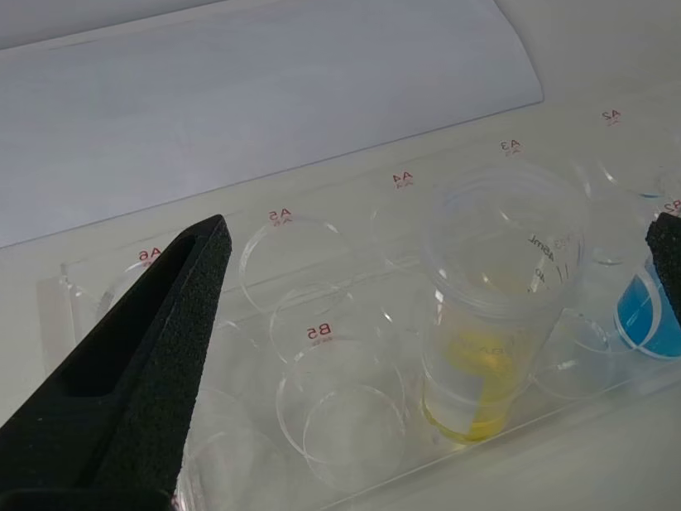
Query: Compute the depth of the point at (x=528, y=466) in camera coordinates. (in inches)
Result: 7.3 in
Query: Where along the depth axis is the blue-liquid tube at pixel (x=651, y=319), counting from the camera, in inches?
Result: 6.1 in
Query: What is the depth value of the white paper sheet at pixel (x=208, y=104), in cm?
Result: 25.9 cm
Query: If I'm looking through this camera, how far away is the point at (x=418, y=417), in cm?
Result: 19.4 cm
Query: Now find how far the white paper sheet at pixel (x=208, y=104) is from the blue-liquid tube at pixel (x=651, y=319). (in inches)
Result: 8.2 in
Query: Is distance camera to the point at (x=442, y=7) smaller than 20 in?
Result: yes
